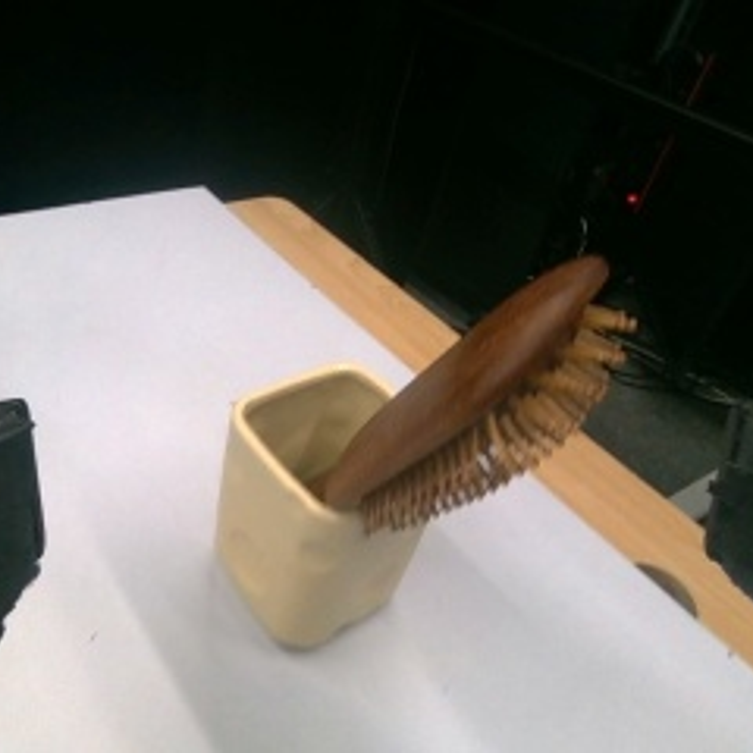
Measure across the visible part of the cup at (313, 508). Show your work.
Actual size ≈ 12.3 cm
Edges: (281, 384), (345, 627)
Apparent size = √((345 − 281)² + (627 − 384)²) = 251 px
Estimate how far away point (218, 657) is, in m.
0.327
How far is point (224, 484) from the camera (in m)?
0.320
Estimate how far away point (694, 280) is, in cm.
160.7
